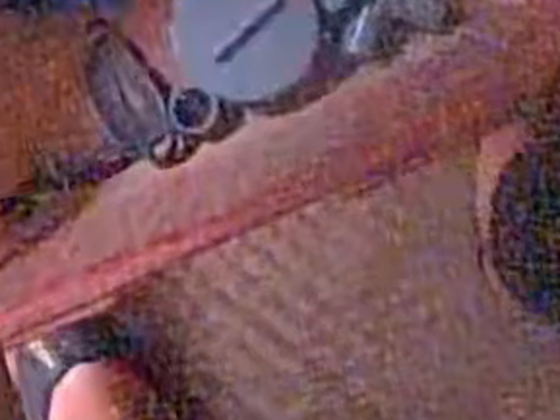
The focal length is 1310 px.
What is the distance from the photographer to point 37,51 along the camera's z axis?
844 mm

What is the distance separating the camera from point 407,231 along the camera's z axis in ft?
2.935

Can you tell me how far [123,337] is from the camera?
0.904 meters

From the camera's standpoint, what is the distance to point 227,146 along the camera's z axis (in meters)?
0.889

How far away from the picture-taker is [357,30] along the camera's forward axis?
0.857m

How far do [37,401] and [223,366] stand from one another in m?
0.127

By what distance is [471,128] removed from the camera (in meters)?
0.863

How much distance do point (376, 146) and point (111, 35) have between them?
190 millimetres

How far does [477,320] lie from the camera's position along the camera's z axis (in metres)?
0.890

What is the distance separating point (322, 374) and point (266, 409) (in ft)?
0.151

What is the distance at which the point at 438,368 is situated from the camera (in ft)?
2.963

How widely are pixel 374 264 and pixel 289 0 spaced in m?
0.190

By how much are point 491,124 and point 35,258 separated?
12.39 inches

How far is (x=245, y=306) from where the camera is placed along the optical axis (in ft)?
2.993

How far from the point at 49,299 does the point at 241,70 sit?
0.200m

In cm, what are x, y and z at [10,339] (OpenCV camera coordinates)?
(-17.9, 8.6, 88.5)

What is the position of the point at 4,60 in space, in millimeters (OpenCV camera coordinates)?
(-173, -94, 839)

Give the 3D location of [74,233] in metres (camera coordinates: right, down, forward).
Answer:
(-0.137, 0.016, 0.887)
